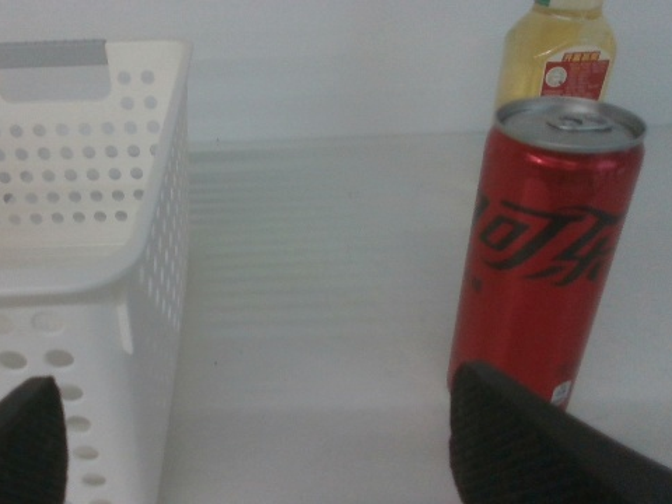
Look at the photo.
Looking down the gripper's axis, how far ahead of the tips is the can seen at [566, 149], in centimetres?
Along the gripper's pointing direction, the can seen at [566, 149] lies ahead of the fingertips by 12.1 cm.
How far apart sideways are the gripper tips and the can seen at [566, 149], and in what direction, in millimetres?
The TCP must translate sideways to align with the can seen at [566, 149], by 109 mm to the right.
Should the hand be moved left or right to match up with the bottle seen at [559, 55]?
Aligning the TCP with the bottle seen at [559, 55] requires a shift to the right.
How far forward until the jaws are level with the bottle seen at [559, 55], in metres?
Along the tool axis, the bottle seen at [559, 55] sits beyond the tool tip by 0.331 m.
